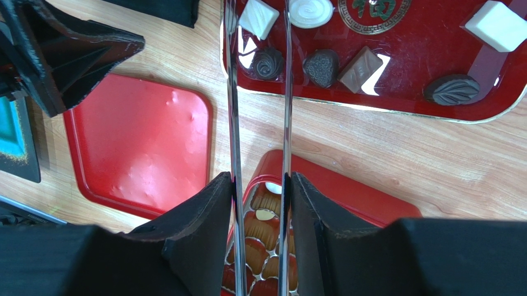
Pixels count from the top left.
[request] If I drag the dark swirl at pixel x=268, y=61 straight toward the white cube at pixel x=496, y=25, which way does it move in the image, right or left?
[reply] right
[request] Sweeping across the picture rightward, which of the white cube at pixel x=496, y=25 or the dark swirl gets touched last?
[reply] the white cube
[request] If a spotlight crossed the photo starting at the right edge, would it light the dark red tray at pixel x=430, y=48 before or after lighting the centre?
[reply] before
